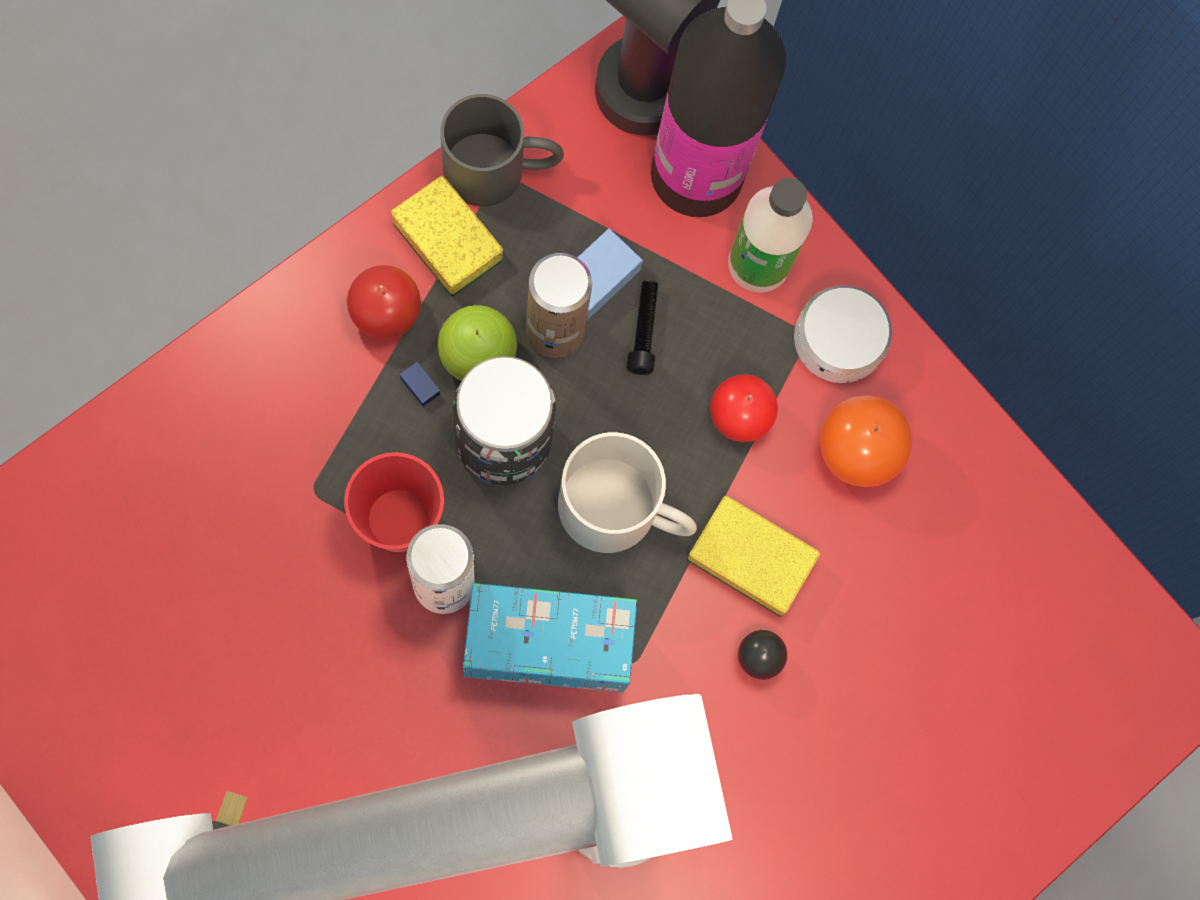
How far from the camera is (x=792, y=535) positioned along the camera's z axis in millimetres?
1464

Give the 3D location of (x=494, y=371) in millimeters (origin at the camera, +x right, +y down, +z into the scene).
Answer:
(-87, -65, 1379)

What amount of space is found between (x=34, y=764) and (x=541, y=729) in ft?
1.40

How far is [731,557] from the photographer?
1454 mm

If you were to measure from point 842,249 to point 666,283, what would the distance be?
0.17m

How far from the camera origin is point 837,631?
1.47 m

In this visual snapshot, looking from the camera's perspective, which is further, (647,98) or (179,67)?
(179,67)

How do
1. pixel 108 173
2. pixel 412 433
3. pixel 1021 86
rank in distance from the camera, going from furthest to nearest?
1. pixel 108 173
2. pixel 1021 86
3. pixel 412 433

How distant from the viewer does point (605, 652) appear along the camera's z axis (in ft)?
4.53

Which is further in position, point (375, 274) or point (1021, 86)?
point (1021, 86)

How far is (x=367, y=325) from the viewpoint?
146.6 centimetres

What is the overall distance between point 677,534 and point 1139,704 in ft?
1.43

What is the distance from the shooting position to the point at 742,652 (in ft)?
4.69

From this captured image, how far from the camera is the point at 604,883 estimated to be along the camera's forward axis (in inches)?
55.29

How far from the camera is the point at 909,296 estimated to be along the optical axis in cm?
218.4

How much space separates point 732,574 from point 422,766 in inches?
12.29

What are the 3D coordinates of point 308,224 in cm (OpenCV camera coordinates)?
(-39.8, -30.8, 228.0)

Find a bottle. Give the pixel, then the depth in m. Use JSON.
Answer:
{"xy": [770, 236], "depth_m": 1.428}

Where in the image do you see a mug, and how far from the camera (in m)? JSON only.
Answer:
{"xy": [488, 144], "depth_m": 1.559}
